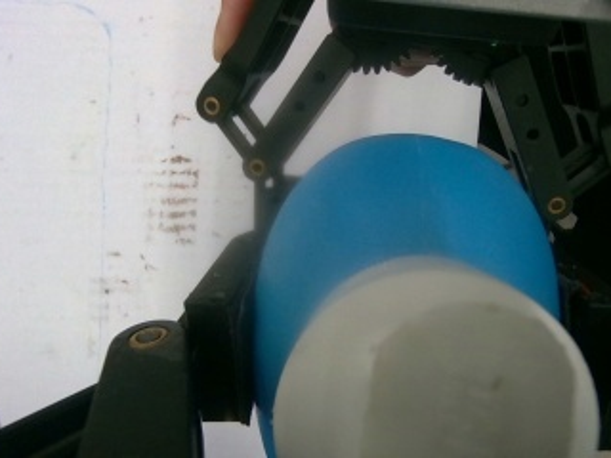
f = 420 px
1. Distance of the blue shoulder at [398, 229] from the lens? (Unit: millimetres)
The distance from the camera to the blue shoulder at [398, 229] is 69 millimetres.
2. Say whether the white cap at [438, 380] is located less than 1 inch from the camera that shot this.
No.
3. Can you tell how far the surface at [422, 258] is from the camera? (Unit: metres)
Relative to the camera, the surface at [422, 258] sits at a depth of 0.064 metres.
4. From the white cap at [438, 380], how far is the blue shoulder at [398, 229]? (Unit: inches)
A straight line from the white cap at [438, 380] to the blue shoulder at [398, 229] would be 1.0 inches long.
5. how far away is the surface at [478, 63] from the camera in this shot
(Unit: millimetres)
From the lens, the surface at [478, 63] is about 136 millimetres away.
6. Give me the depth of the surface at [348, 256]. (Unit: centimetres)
The distance between the lens and the surface at [348, 256] is 7.0 centimetres.
